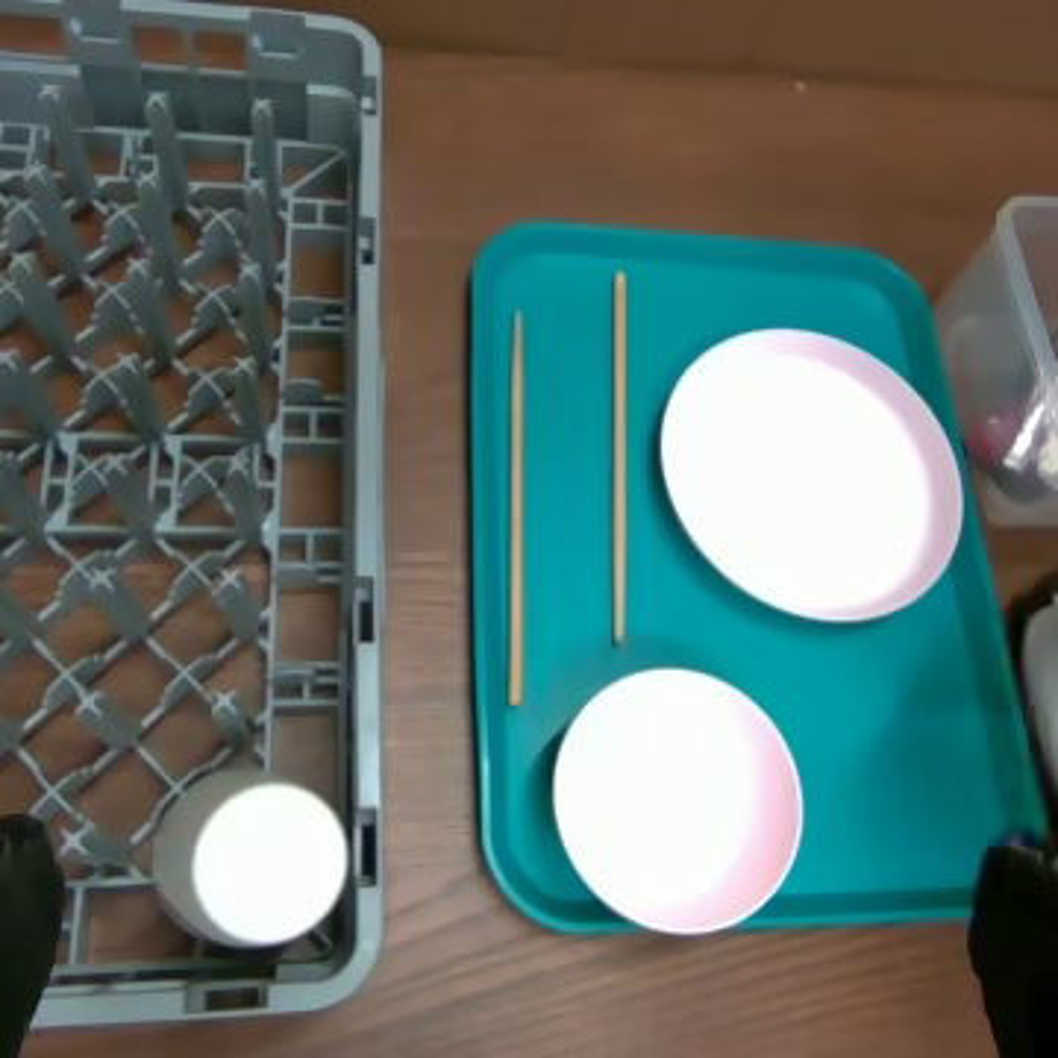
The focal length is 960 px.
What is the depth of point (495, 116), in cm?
63.8
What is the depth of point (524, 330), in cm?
57.5
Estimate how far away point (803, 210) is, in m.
0.656
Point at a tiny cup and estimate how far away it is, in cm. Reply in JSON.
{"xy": [260, 862], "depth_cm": 34.7}
